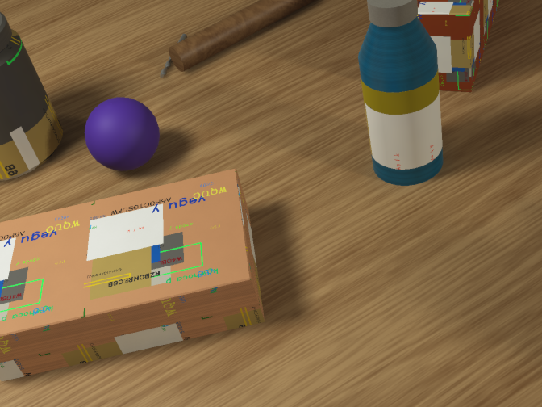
[request] How far into the scene is pixel [186, 287], counting from the camera? Tell me briefly.
[reply] Pixel [186, 287] sits 44.0 centimeters from the camera.
[request] distance the ball @ [122, 134] and the box @ [119, 276]
Use a full sentence.
[reply] The actual distance between the ball @ [122, 134] and the box @ [119, 276] is close to 14.3 centimeters.
[request] Can you tell how far the box @ [119, 276] is from the camera? Tell me briefly.
[reply] The box @ [119, 276] lies at roughly 45.7 centimeters from the camera.
[request] From where the camera is, is the ball @ [122, 134] the more distant one compared to the bottle @ [401, 94]?
[reply] Yes
[request] Give the depth of pixel [189, 44] relative to the camera. Tell me briefly.
[reply] The image puts pixel [189, 44] at a depth of 68.5 centimeters.
